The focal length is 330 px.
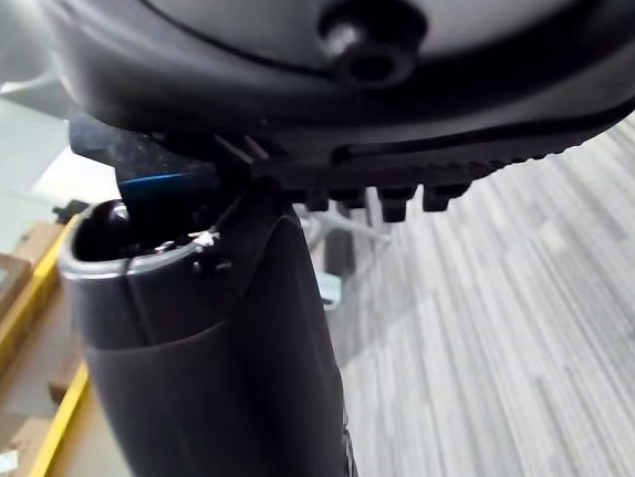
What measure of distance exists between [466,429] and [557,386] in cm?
27.0

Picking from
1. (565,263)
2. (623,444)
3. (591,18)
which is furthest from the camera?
(565,263)

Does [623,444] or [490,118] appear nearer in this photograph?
[490,118]

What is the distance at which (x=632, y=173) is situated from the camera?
0.67 meters

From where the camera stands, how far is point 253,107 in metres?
0.06

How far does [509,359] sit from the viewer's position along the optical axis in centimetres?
79.7

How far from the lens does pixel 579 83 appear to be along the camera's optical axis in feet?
0.18

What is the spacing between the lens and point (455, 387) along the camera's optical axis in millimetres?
909

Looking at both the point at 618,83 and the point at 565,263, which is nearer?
the point at 618,83

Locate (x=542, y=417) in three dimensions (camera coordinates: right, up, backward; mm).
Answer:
(479, -382, -686)

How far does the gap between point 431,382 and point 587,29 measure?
108.1cm

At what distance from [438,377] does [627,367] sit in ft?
1.56

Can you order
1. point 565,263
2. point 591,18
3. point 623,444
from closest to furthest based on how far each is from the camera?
point 591,18
point 623,444
point 565,263

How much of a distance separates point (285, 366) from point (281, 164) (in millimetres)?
42

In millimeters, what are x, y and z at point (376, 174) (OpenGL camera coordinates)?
(14, 15, -78)

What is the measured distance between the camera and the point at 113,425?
0.07 metres

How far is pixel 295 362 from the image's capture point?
7.1 centimetres

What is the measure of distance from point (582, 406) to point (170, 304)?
2.792 feet

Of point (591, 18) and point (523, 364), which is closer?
point (591, 18)

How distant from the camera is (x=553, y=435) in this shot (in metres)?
0.65

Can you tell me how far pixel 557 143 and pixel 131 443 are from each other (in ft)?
0.34

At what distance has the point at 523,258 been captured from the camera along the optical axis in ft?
2.75

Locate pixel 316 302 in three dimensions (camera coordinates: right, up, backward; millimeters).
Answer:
(0, -16, -84)
